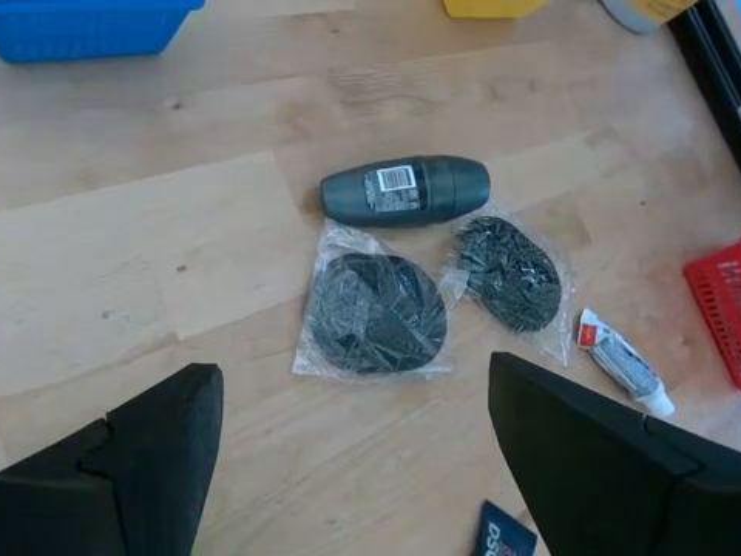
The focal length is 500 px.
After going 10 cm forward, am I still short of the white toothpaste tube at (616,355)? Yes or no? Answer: Yes.
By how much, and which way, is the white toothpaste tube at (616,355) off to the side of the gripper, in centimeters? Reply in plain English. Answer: The TCP must translate sideways to align with the white toothpaste tube at (616,355), by 22.6 cm right.
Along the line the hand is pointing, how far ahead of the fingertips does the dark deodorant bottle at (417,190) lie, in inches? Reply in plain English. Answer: Measured along the approach axis, the fingertips are short of the dark deodorant bottle at (417,190) by 8.6 in.
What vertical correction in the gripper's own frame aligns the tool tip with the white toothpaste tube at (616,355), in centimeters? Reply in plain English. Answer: The TCP, moving up or down in the gripper's own frame to center on the white toothpaste tube at (616,355), needs to go 12.6 cm down.
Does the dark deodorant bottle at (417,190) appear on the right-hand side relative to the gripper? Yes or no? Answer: Yes.
